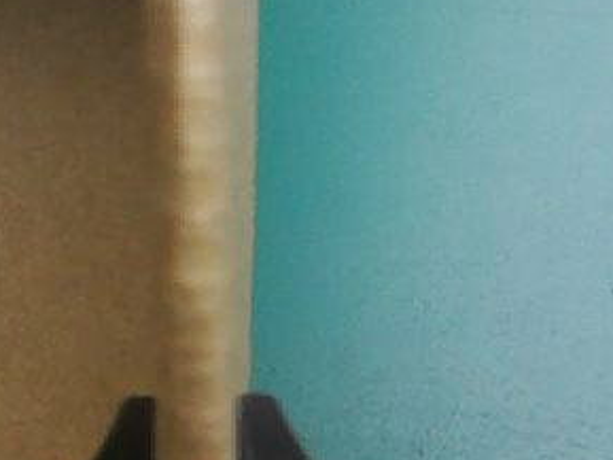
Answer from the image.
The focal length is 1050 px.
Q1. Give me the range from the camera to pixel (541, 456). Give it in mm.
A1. 473 mm

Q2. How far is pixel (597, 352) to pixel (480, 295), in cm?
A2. 5.6 cm

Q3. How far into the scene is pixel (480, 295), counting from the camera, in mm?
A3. 510 mm

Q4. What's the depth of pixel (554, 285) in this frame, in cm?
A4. 50.7 cm

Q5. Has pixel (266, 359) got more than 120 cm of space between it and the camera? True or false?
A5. false

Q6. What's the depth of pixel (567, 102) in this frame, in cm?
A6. 54.9 cm

